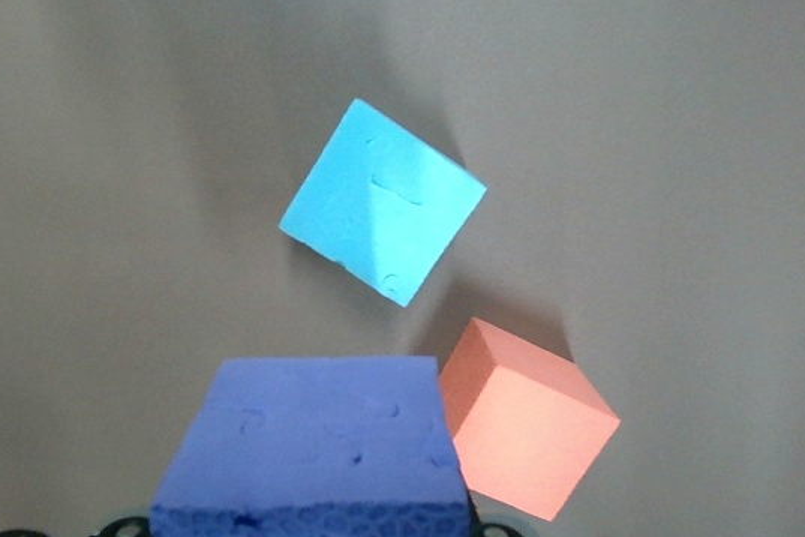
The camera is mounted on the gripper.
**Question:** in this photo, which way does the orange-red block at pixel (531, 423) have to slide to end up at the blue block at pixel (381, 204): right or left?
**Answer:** left

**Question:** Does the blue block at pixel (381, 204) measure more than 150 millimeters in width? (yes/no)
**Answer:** no

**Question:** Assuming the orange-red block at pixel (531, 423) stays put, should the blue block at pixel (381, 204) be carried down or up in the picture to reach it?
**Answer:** down

